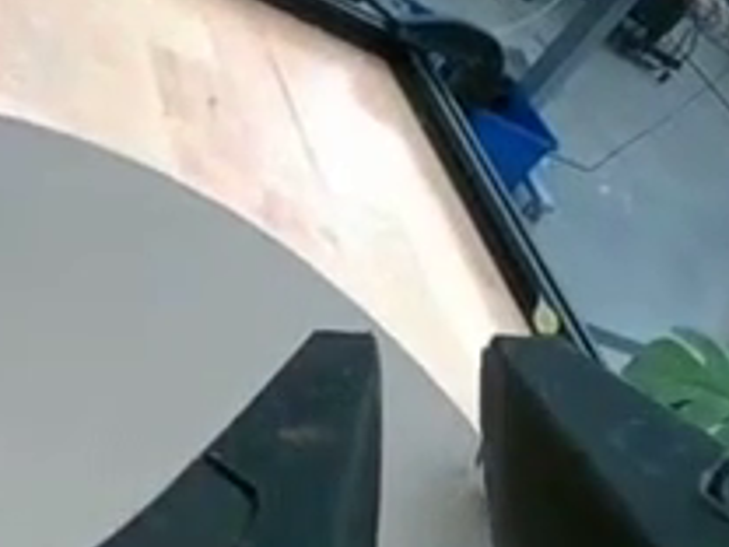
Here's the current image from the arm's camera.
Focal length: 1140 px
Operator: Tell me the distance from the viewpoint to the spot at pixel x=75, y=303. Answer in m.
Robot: 0.390
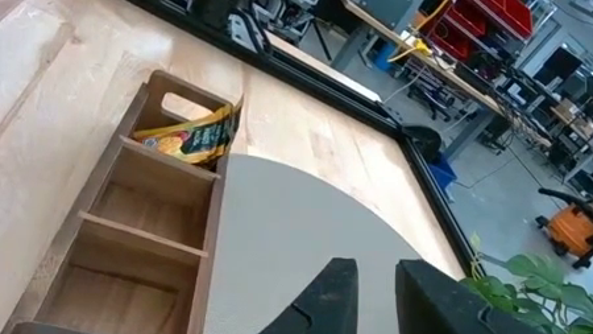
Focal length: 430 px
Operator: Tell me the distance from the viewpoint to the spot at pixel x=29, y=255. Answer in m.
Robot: 0.251
